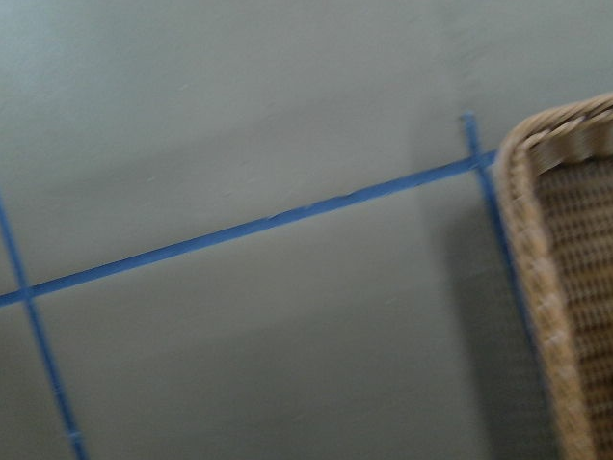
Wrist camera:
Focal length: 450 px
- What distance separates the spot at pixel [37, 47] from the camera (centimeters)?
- Roughly 38.1 centimeters.
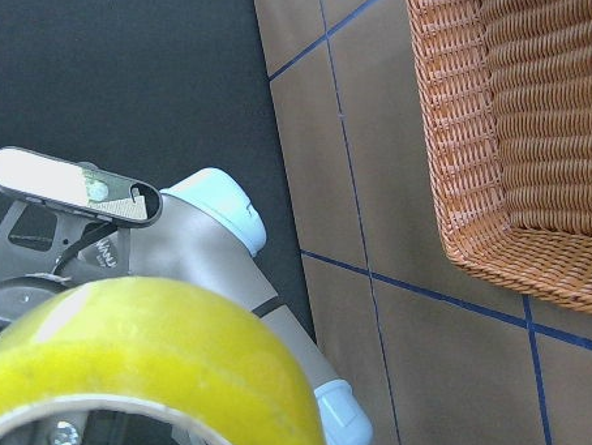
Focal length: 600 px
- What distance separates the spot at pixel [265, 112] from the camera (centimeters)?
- Roughly 138.2 centimeters.
